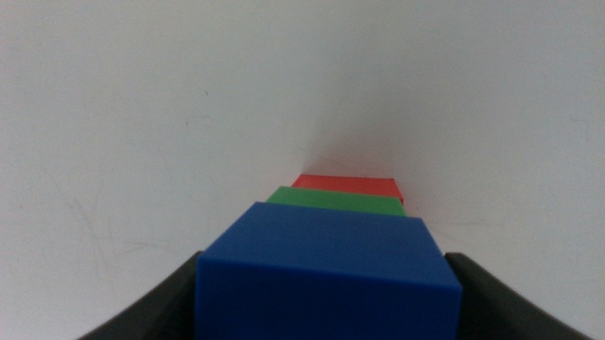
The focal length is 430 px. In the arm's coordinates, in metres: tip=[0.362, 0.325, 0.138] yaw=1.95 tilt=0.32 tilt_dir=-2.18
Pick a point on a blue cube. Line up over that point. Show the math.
Blue cube: pixel (325, 269)
Spot straight below the gripper: (326, 282)
Gap right in the picture ≈ 0.004 m
Gap up in the picture ≈ 0.015 m
Picture right, in the arm's axes = (cos(yaw), sin(yaw)) = (cos(1.95), sin(1.95)) = (-0.370, 0.929)
Picture up, in the arm's axes = (-sin(yaw), cos(yaw)) = (-0.929, -0.370)
Move = gap right · picture right + gap up · picture up = 0.004 · (-0.370, 0.929) + 0.015 · (-0.929, -0.370) = (-0.015, -0.002) m
Target = tip + move = (0.362, 0.325) + (-0.015, -0.002) = (0.347, 0.323) m
Distance to move = √((-0.015)² + (-0.002)²) = 0.015 m
Lined up before the move (within 0.02 m)? 0.015 < 0.02, so yes
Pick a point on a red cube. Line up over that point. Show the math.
Red cube: pixel (349, 184)
Spot straight below the gripper: (326, 282)
Gap right in the picture ≈ 0.000 m
Gap up in the picture ≈ 0.015 m
Picture right, in the arm's axes = (cos(yaw), sin(yaw)) = (cos(1.95), sin(1.95)) = (-0.370, 0.929)
Picture up, in the arm's axes = (-sin(yaw), cos(yaw)) = (-0.929, -0.370)
Move = gap right · picture right + gap up · picture up = 0.000 · (-0.370, 0.929) + 0.015 · (-0.929, -0.370) = (-0.014, -0.006) m
Target = tip + move = (0.362, 0.325) + (-0.014, -0.006) = (0.348, 0.319) m
Distance to move = √((-0.014)² + (-0.006)²) = 0.015 m
Lined up before the move (within 0.02 m)? 0.015 < 0.02, so yes
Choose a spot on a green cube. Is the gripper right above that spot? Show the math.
Green cube: pixel (337, 200)
Spot straight below the gripper: (326, 282)
Gap right in the picture ≈ -0.003 m
Gap up in the picture ≈ 0.014 m
Picture right, in the arm's axes = (cos(yaw), sin(yaw)) = (cos(1.95), sin(1.95)) = (-0.370, 0.929)
Picture up, in the arm's axes = (-sin(yaw), cos(yaw)) = (-0.929, -0.370)
Move = gap right · picture right + gap up · picture up = -0.003 · (-0.370, 0.929) + 0.014 · (-0.929, -0.370) = (-0.012, -0.008) m
Target = tip + move = (0.362, 0.325) + (-0.012, -0.008) = (0.350, 0.317) m
Distance to move = √((-0.012)² + (-0.008)²) = 0.014 m
Lined up (within 0.02 m)? 0.014 < 0.02, so yes
